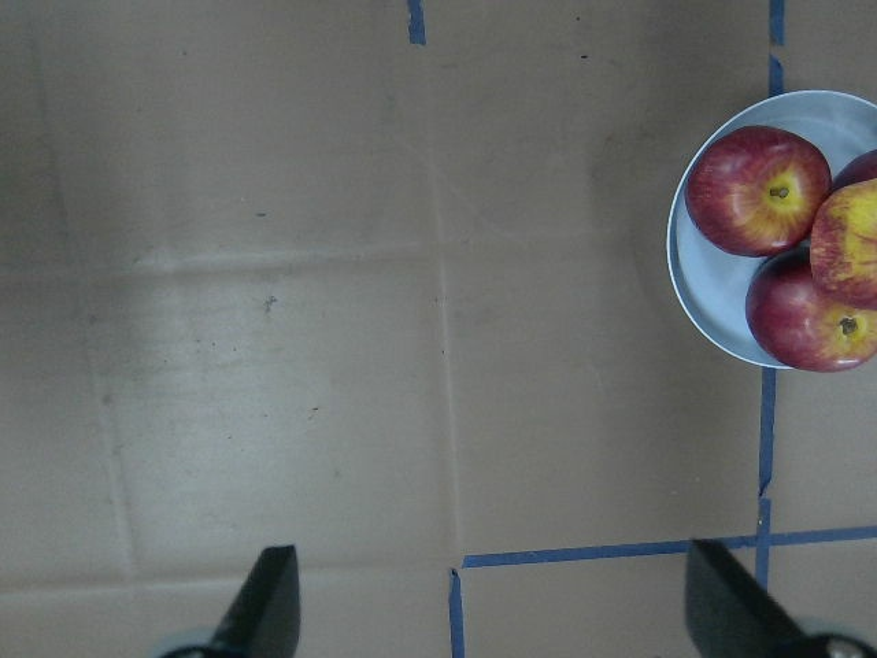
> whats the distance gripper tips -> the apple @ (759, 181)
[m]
roughly 0.30 metres
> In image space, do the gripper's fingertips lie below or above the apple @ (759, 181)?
below
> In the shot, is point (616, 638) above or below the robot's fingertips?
below
